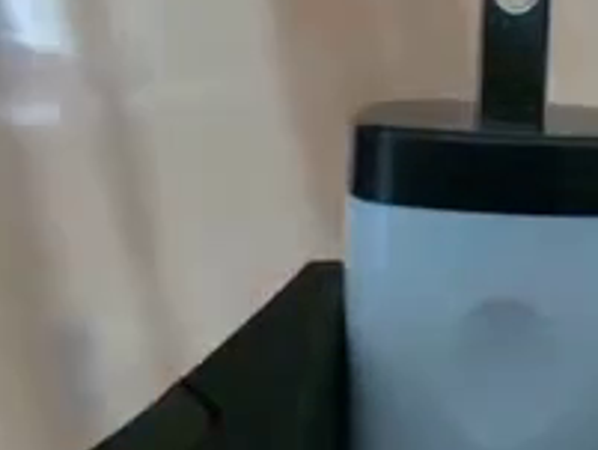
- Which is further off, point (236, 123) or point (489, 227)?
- point (236, 123)
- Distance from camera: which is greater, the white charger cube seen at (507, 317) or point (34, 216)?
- point (34, 216)
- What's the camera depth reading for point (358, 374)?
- 8.9 centimeters
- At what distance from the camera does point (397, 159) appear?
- 8.4 centimeters
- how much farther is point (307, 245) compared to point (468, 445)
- 10.9 centimeters
